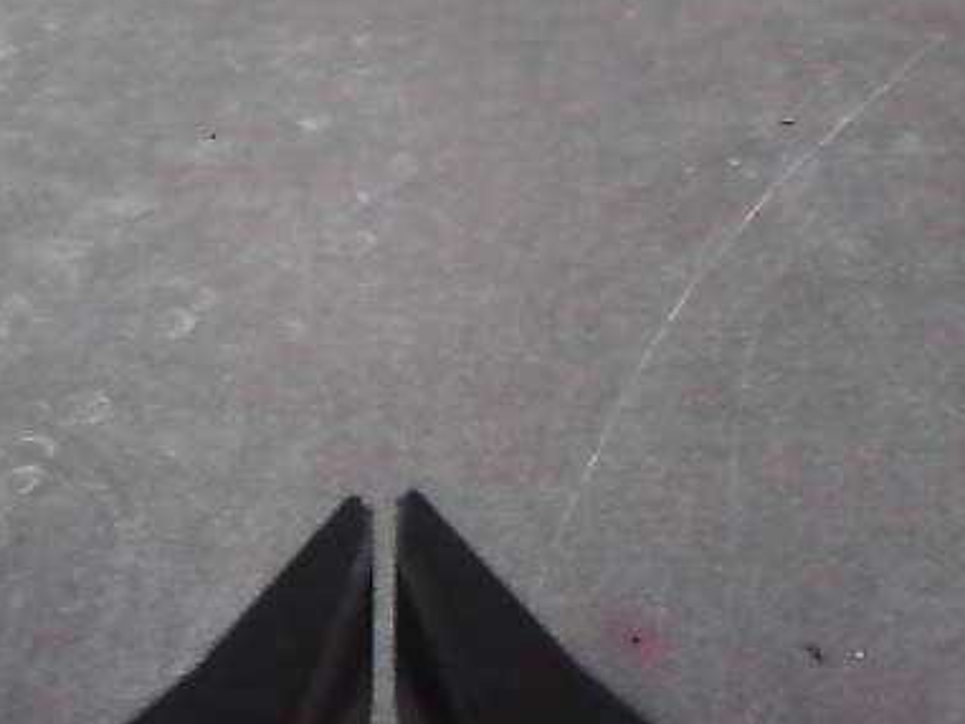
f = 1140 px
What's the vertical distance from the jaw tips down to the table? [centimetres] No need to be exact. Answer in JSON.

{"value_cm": 12}

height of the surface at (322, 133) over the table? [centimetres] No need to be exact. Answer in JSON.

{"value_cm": 0}

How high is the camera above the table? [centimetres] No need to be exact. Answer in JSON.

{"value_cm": 21}

